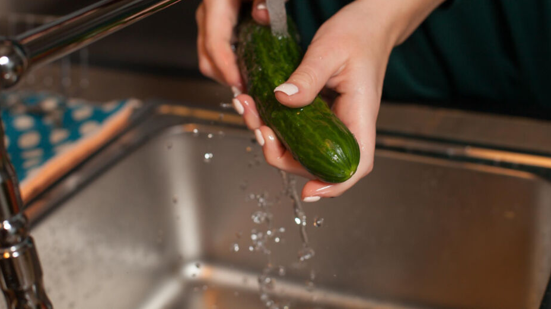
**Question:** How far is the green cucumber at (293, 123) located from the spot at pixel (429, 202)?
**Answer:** Roughly 24.7 centimeters.

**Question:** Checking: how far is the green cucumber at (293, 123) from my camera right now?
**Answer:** Roughly 65.6 centimeters.

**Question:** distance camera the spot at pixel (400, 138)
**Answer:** Roughly 87.0 centimeters.

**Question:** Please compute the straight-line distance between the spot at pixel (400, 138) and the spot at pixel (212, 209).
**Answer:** Roughly 20.6 centimeters.

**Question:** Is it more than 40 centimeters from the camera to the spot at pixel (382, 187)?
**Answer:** Yes.

